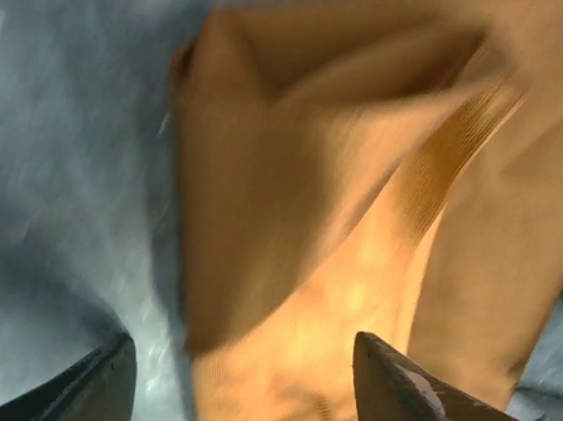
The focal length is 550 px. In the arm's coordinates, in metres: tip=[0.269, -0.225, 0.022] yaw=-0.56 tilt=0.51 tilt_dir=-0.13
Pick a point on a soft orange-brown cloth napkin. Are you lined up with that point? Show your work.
Soft orange-brown cloth napkin: pixel (408, 115)
Spot straight below the gripper: (241, 345)
Offset right in the image ~ 0.030 m
Offset up in the image ~ 0.065 m
Image right, in the arm's axes = (cos(yaw), sin(yaw)) = (cos(-0.56), sin(-0.56)) = (0.847, -0.531)
Image up, in the arm's axes = (-sin(yaw), cos(yaw)) = (0.531, 0.847)
Move = offset right * image right + offset up * image up = 0.030 * (0.847, -0.531) + 0.065 * (0.531, 0.847) = (0.060, 0.039) m
Target = tip + move = (0.269, -0.225) + (0.060, 0.039) = (0.329, -0.186) m
Distance to move = sqrt(0.060**2 + 0.039**2) = 0.072 m
Lined up (within 0.02 m)? 0.072 >= 0.02, so no
